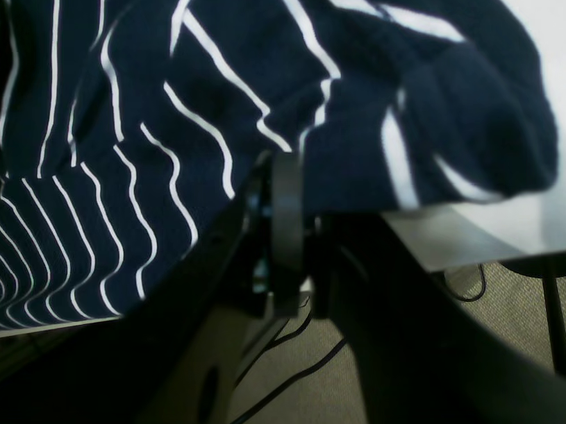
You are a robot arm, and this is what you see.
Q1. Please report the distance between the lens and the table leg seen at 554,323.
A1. 49.6 centimetres

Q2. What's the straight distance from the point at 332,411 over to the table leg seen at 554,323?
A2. 95.5 centimetres

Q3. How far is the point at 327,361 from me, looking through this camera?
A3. 119.6 centimetres

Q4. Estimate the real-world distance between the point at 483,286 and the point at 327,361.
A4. 55.7 centimetres

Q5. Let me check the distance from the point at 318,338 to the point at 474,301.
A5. 49.9 centimetres

